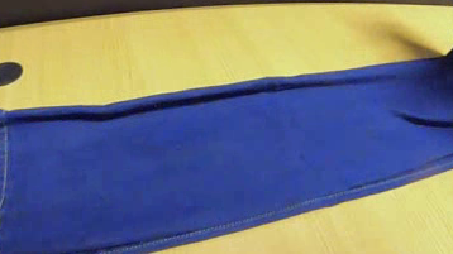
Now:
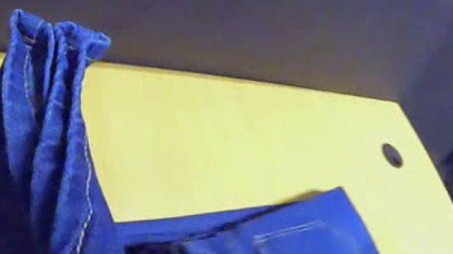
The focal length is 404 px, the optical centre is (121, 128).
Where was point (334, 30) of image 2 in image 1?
out of view
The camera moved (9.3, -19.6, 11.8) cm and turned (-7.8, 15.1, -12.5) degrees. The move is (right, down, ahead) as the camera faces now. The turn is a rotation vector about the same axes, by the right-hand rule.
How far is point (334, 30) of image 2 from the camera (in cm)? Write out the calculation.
Same point in image 1: out of view, so can't triangulate
Estimated depth ≈ 42.3 cm
